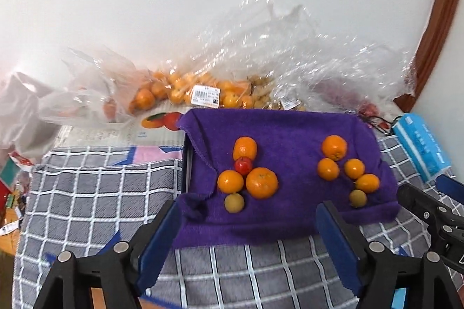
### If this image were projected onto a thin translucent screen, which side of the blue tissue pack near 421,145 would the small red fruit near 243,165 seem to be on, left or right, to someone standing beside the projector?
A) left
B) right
A

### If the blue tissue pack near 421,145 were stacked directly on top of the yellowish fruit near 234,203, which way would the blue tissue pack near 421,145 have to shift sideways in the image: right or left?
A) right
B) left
B

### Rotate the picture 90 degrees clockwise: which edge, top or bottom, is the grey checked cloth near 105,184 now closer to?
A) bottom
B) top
B

